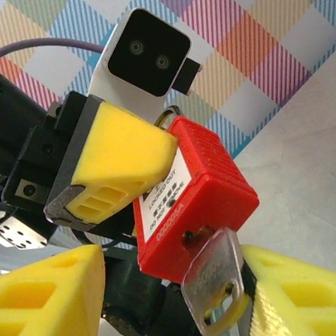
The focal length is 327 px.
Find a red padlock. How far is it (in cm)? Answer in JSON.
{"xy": [195, 187], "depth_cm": 9.0}
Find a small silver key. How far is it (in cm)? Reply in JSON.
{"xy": [213, 270], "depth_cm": 8.5}
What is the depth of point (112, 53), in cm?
18.4
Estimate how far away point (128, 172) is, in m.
0.11
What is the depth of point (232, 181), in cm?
9.3
